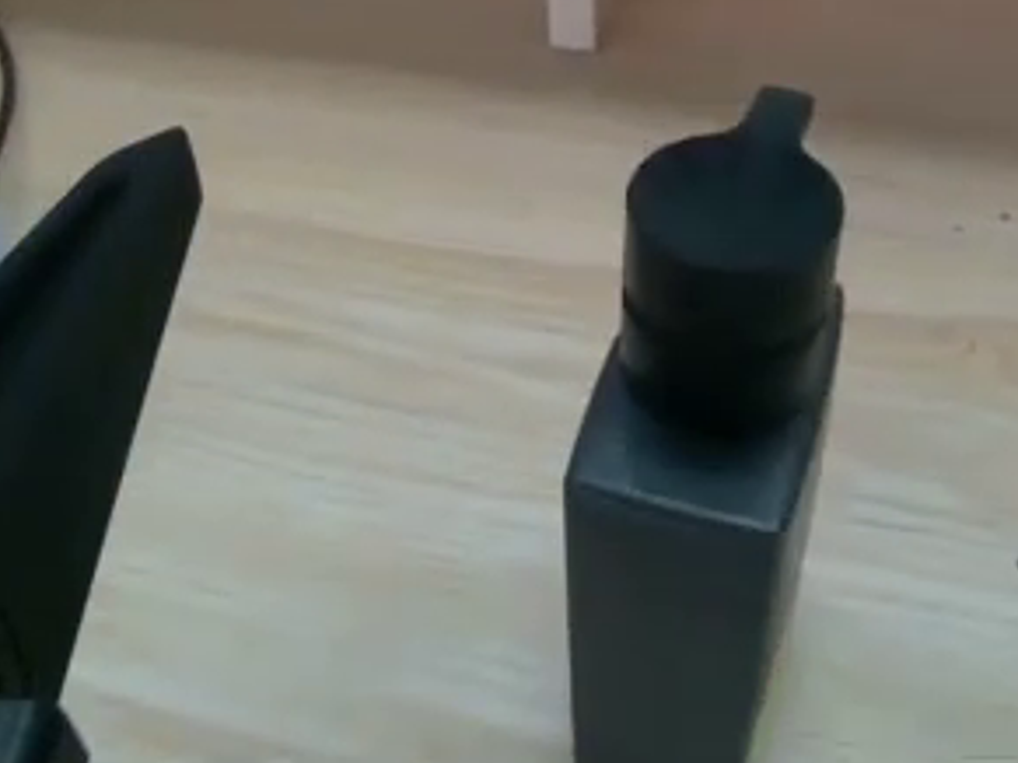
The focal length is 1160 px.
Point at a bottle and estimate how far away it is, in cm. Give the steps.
Location: (690, 484)
Endpoints: (584, 417), (821, 463)
Apparent size = √((821 - 584)² + (463 - 417)²) = 241 px
Actual size ≈ 3.6 cm
Depth = focal length × actual size / apparent size = 1160 × 3.6 / 241 = 17.3 cm
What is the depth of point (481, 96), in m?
0.42
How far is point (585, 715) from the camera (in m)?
0.21
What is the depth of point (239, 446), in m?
0.31
